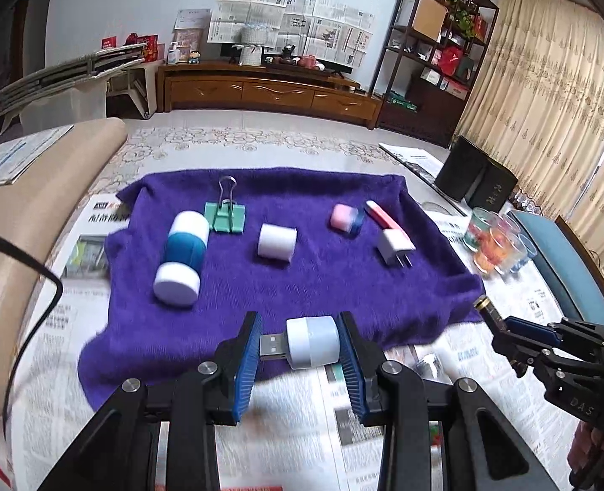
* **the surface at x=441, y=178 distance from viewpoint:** 0.43 m.
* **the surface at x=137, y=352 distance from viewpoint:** 0.12 m.
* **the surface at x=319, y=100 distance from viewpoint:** 1.81 m.
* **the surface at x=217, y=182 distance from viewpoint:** 0.27 m.
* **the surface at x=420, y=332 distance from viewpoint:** 0.19 m.
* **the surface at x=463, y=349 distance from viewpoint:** 0.21 m.
